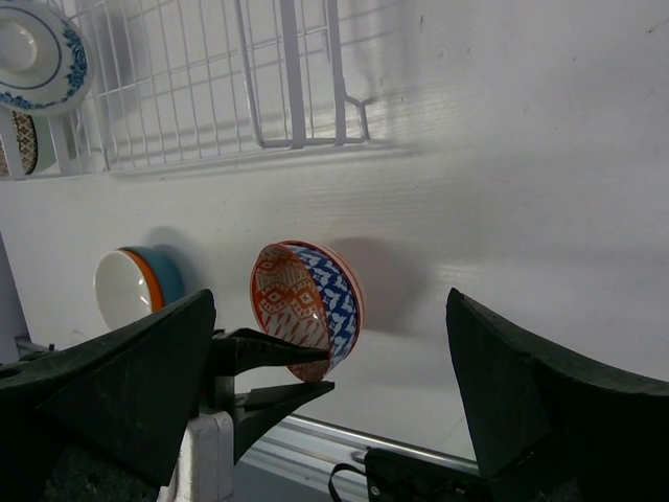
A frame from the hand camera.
Which way, and how far, should the hand shift sideways to be centered on the white bowl at pixel (45, 65)? No need to be exact.
296 mm to the left.

From where this photo was taken, how far away is the white bowl at pixel (45, 65)? No need to be exact.
Approximately 408 mm.

